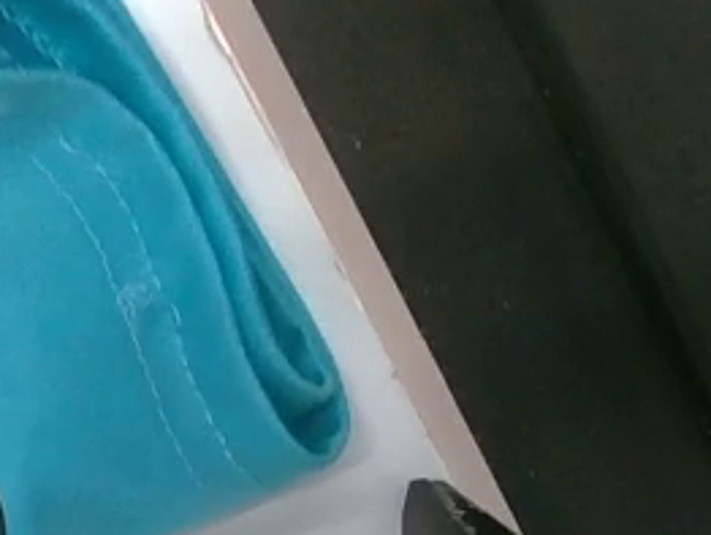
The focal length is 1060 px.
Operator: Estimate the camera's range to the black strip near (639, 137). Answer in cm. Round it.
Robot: Approx. 14cm
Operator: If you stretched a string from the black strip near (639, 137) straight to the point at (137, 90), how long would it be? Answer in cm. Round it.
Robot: Approx. 6cm
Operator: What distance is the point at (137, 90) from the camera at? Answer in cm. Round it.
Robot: Approx. 14cm
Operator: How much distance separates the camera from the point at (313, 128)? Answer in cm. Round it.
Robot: Approx. 15cm
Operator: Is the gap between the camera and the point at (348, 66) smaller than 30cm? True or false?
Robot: True
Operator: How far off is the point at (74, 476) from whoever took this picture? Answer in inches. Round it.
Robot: Approx. 6in
